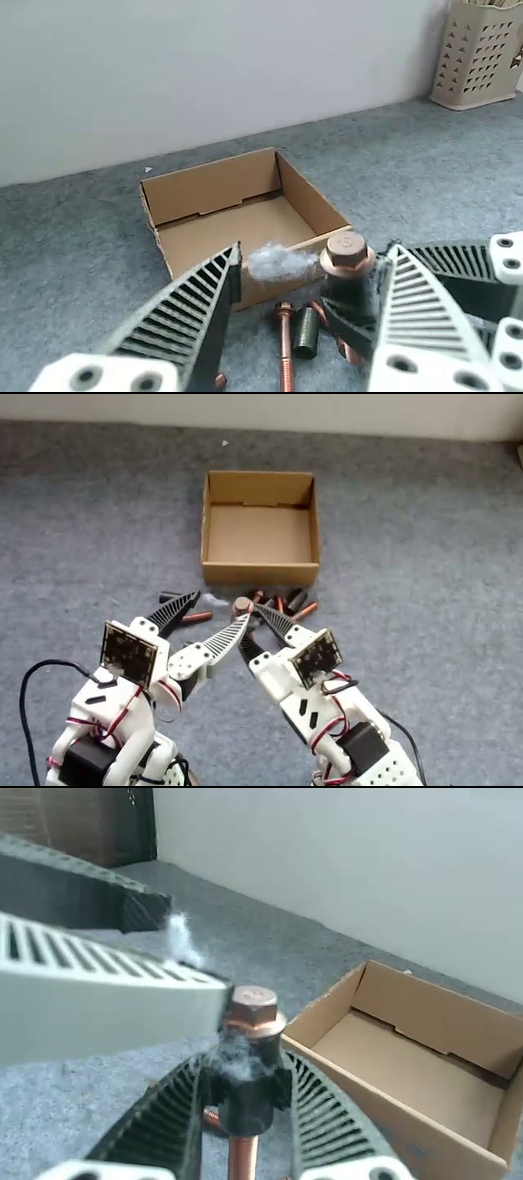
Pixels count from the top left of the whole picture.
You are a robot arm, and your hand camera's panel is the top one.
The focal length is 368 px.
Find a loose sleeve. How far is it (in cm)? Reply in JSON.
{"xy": [306, 330], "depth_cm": 27.7}
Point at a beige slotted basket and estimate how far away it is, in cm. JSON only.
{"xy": [481, 54], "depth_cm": 56.1}
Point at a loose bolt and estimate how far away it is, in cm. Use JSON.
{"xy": [284, 342], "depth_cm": 27.7}
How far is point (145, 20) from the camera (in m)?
0.42
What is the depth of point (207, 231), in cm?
38.5
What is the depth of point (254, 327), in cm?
29.7
